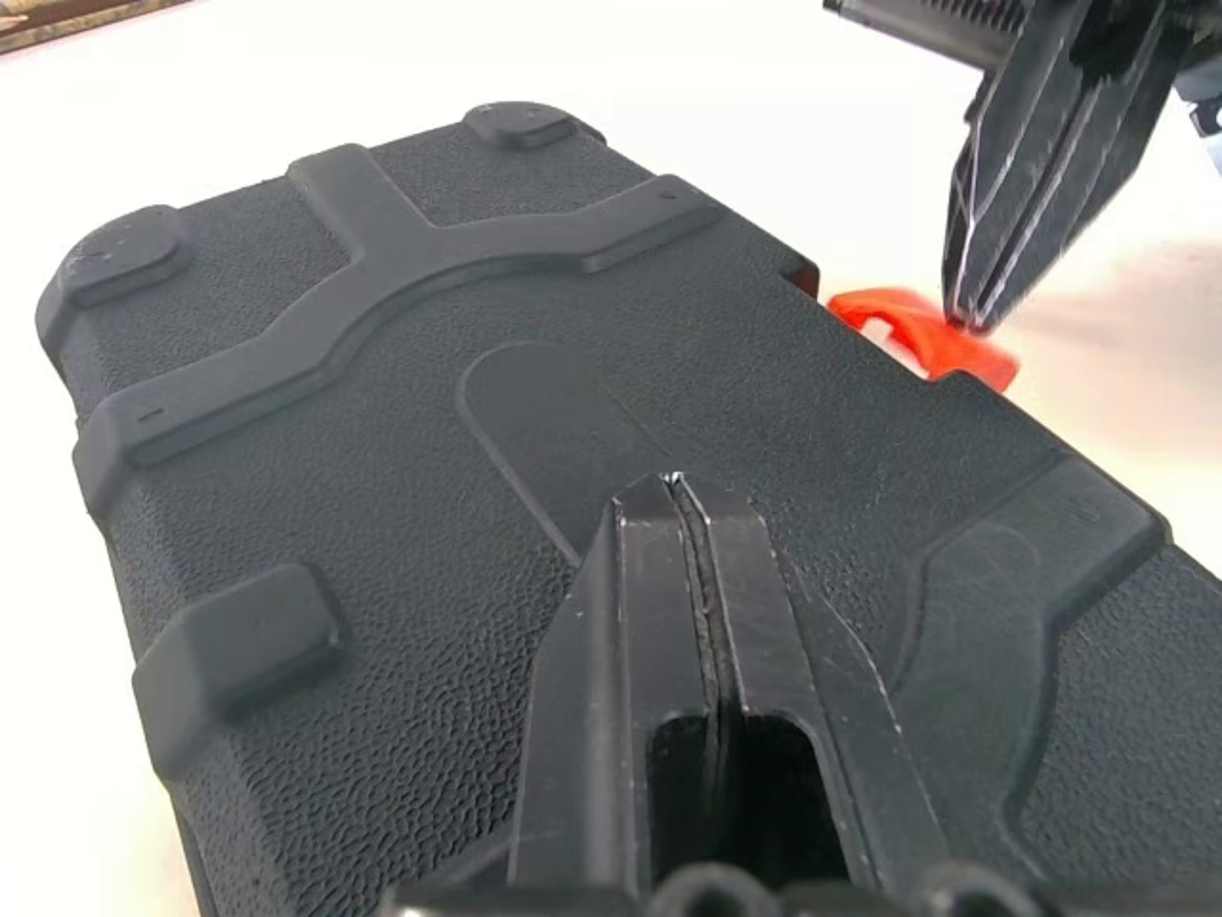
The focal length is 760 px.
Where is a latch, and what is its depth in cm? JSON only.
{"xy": [915, 325], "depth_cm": 14.9}
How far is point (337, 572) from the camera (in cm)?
11.2
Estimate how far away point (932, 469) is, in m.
0.119
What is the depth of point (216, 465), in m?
0.126
